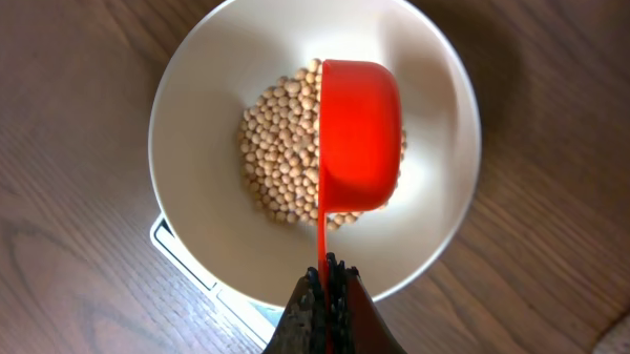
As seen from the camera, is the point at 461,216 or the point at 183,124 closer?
the point at 461,216

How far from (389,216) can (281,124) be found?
92 millimetres

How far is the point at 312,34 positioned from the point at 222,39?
53 millimetres

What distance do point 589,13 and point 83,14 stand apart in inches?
16.02

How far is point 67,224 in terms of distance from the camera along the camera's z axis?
0.32 m

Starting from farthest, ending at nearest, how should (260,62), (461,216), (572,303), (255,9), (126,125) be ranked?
(126,125) → (572,303) → (260,62) → (255,9) → (461,216)

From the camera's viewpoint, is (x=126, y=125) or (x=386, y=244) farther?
(x=126, y=125)

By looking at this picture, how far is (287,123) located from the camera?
0.23 metres

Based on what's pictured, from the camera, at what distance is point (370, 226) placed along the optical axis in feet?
0.72

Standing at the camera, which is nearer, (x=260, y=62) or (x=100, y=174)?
(x=260, y=62)

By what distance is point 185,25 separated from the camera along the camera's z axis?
0.29 meters

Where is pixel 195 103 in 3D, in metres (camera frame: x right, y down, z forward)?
(-0.070, -0.043, 0.201)

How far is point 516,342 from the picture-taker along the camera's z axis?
0.25 metres

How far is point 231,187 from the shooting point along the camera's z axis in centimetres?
22.9

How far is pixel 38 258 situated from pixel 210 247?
0.25 m

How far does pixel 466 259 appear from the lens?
0.25 meters

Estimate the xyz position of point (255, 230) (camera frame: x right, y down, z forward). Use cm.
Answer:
(-3.8, 3.5, 22.1)

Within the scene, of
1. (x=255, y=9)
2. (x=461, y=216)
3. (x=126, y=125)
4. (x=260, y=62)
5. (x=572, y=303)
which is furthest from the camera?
(x=126, y=125)

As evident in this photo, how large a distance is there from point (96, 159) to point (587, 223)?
1.317ft

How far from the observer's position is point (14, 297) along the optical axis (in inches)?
13.07

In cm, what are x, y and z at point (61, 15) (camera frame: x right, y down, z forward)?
(-23.1, -14.7, 31.1)

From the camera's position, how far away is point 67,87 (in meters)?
0.31

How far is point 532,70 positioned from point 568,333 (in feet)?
0.63
